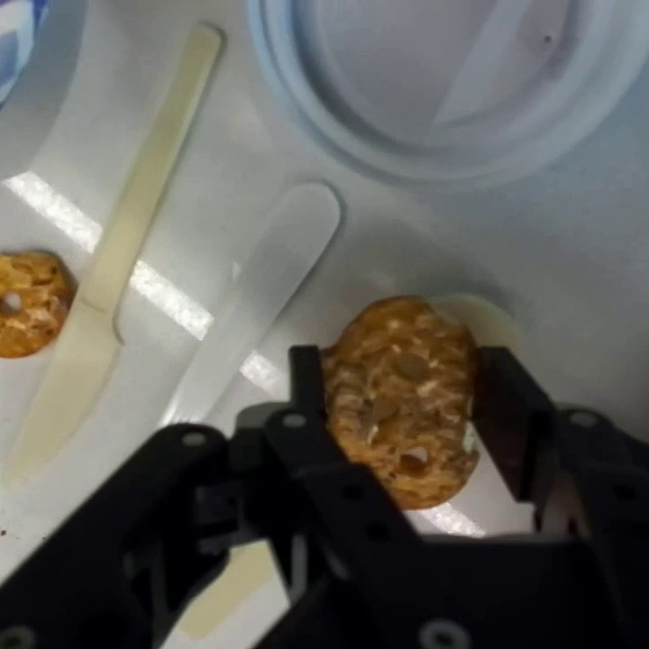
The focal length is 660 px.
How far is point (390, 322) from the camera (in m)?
0.163
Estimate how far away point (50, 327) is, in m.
0.190
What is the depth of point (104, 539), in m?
0.093
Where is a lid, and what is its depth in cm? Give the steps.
Pixel: (449, 91)
Opposite edges: (278, 93), (622, 93)
Size in the image = 622 - 278 = 344 px
Real size ≈ 8.1 cm
Distance = focal length × real size / size in the image = 660 × 8.1 / 344 = 15.5 cm
